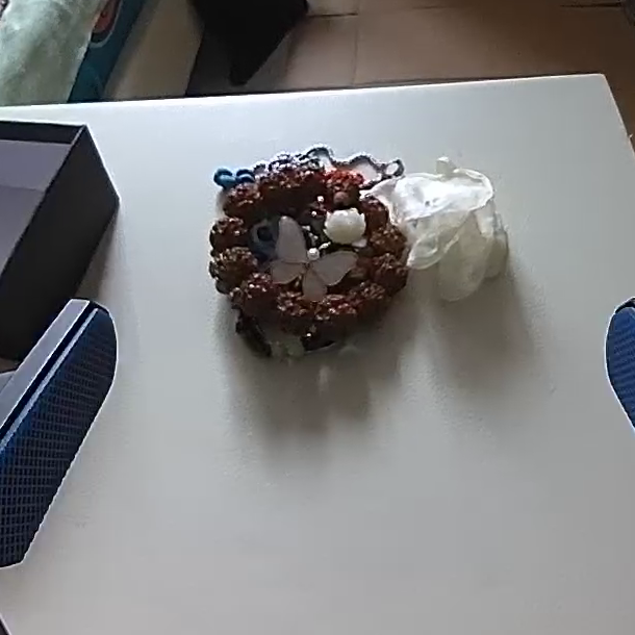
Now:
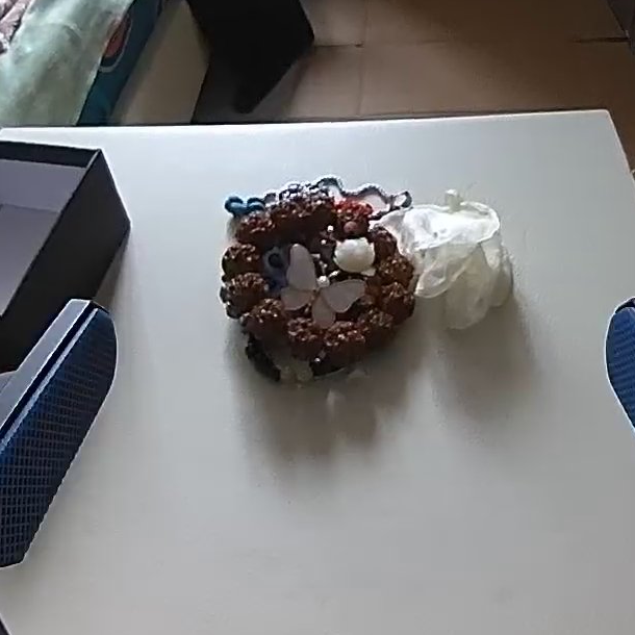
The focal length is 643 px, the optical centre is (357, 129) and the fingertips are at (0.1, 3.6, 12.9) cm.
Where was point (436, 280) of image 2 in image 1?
[428, 250]
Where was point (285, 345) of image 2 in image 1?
[275, 320]
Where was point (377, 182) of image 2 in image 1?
[368, 151]
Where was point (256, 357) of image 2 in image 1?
[246, 333]
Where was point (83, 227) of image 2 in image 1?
[70, 205]
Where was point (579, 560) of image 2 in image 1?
[575, 543]
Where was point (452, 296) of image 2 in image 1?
[445, 266]
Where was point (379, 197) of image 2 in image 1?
[370, 166]
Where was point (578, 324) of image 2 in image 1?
[573, 294]
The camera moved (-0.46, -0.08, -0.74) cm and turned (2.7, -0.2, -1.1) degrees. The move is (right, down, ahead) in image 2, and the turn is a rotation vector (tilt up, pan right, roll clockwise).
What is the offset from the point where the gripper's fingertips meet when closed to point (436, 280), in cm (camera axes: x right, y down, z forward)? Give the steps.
Match in image 1: (428, 250)
Lens distortion: small
With the camera's turn undone = (428, 250) rotated by (-2.7, 0.2, 1.1) degrees = (428, 283)
Parallax in x = 428 - 436 = -8 px, too small to triangulate
Depth by eye ≈ 28.2 cm
Right of the camera ≈ 3.5 cm
Down from the camera ≈ 6.8 cm
Offset = (right, down, depth) - fingertips = (3.5, 6.8, 28.2) - (0.1, 3.6, 12.9) = (3.4, 3.2, 15.3) cm
Would closing now pinch that exact spot? no
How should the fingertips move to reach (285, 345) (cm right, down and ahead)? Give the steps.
Match in image 1: (275, 320)
Lens distortion: small
With the camera's turn undone = (275, 320) rotated by (-2.7, 0.2, 1.1) degrees = (272, 352)
Parallax in x = 272 - 285 = -13 px
Pixels from centre = 272 - 357 = -85 px
Depth = (focal length · move right - pixels from centre · move ahead) / parallax = (643 · (-0.46) - (-85) · (-0.74)) / (-13) = (-295.78 - 62.9) / (-13) = -358.68 / (-13) = 27.6 cm
Right of the camera ≈ -3.2 cm
Down from the camera ≈ 9.7 cm
Offset = (right, down, depth) - fingertips = (-3.2, 9.7, 27.6) - (0.1, 3.6, 12.9) = (-3.3, 6.1, 14.7) cm
Would closing now pinch that exact spot? no
